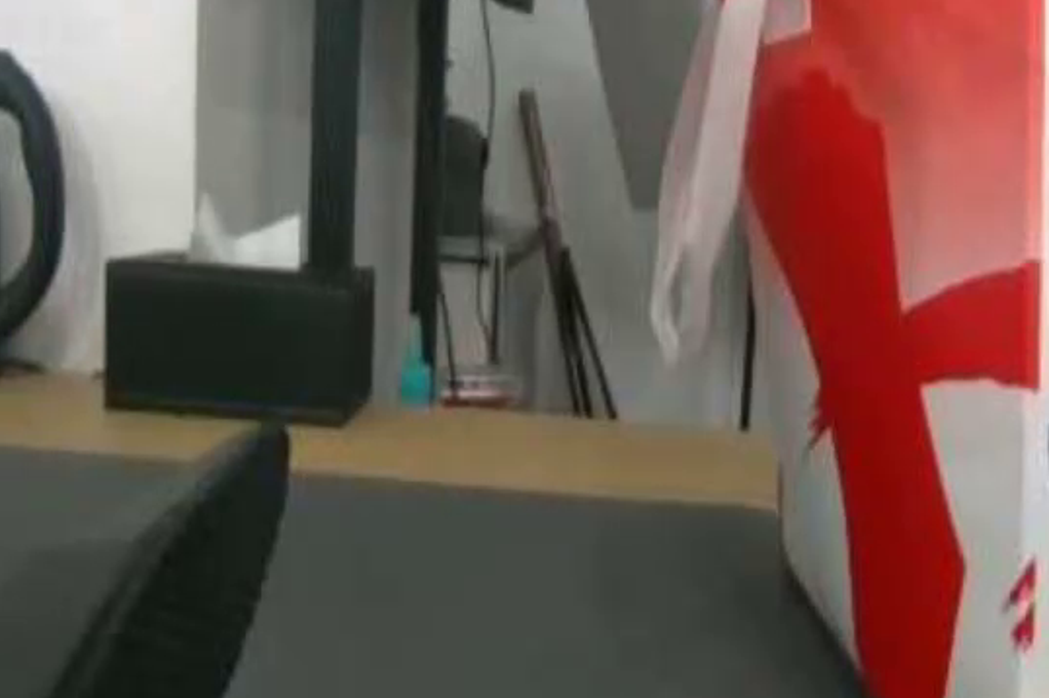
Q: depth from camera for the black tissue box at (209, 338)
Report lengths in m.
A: 0.790
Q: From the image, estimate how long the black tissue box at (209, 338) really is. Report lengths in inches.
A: 8.5
